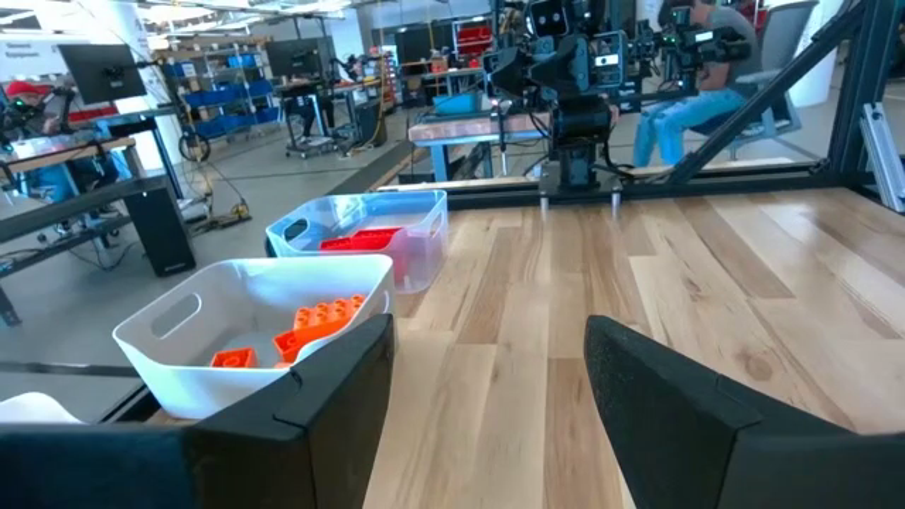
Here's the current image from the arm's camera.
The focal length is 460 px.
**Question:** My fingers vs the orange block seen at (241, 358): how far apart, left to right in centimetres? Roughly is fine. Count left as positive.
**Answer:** 20

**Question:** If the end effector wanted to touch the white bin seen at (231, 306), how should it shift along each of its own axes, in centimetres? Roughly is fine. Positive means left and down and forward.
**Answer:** 24, 15, 32

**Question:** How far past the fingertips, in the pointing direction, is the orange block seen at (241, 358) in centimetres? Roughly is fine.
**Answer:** 25

